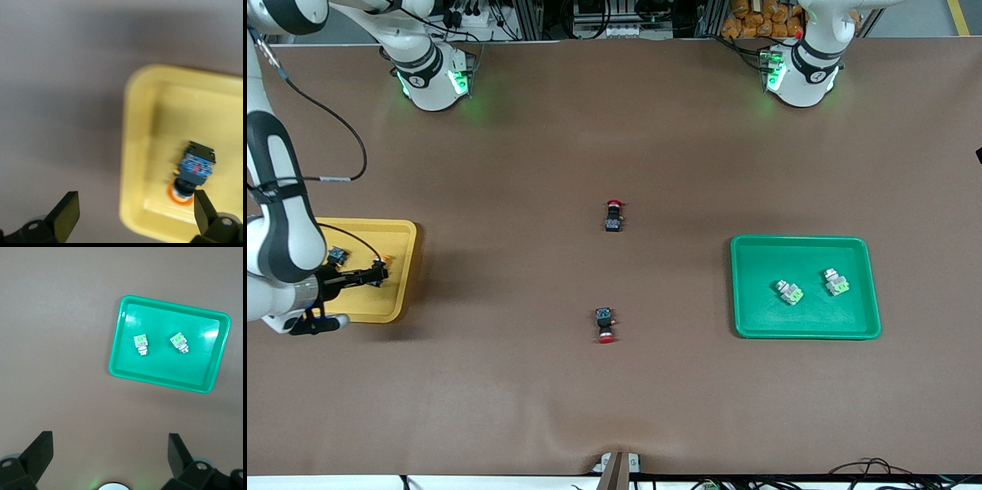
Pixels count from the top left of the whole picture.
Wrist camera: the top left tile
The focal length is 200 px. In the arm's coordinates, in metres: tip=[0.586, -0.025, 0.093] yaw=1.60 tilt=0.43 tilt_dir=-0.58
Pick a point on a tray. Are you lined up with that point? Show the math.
Tray: at (128, 152)
Going straight down, the gripper lands at: (160, 133)
Error right in the picture ≈ -0.035 m
Error up in the picture ≈ -0.015 m
Picture right, in the arm's axes = (cos(yaw), sin(yaw)) = (cos(1.60), sin(1.60)) = (-0.029, 1.000)
Picture up, in the arm's axes = (-sin(yaw), cos(yaw)) = (-1.000, -0.029)
Move = error right × picture right + error up × picture up = -0.035 × (-0.029, 1.000) + (-0.015) × (-1.000, -0.029) = (0.016, -0.035) m
New position = tip + move = (0.586, -0.025) + (0.016, -0.035) = (0.602, -0.060) m
Length of the move = √(0.016² + (-0.035)²) = 0.038 m
Lined up (within 0.02 m)? 0.038 ≥ 0.02, so no
